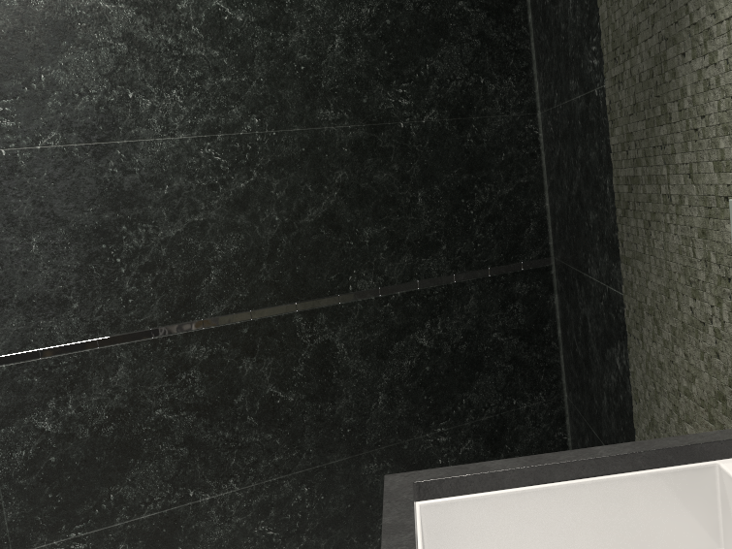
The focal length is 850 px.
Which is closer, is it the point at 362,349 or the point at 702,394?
the point at 702,394

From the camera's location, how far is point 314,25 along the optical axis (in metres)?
2.76

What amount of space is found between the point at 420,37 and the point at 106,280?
4.25ft

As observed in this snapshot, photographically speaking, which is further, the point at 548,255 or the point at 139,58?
the point at 548,255

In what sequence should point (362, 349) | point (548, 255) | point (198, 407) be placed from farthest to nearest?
1. point (548, 255)
2. point (362, 349)
3. point (198, 407)

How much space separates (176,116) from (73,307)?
0.62 metres

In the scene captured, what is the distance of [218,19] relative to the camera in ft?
8.67

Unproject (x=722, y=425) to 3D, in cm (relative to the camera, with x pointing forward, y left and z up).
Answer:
(152, -67, -28)

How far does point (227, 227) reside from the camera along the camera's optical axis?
2.69m

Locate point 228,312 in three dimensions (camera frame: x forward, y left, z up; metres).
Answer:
(2.70, 0.42, -0.12)

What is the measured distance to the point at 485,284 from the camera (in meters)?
3.08

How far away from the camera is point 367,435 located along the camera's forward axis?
2920mm

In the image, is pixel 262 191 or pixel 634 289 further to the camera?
pixel 262 191

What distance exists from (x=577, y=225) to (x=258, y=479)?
4.28 feet

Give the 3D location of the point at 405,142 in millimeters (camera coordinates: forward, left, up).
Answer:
(2919, -139, 455)

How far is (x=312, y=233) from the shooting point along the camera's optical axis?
280cm

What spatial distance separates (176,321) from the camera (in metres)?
2.64

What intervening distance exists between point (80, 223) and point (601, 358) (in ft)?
5.13

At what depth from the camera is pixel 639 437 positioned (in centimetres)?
217

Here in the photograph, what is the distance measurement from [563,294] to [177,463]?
144 centimetres

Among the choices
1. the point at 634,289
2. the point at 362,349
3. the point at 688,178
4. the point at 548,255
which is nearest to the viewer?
the point at 688,178

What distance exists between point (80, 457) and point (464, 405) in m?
1.27

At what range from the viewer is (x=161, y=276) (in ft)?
8.59
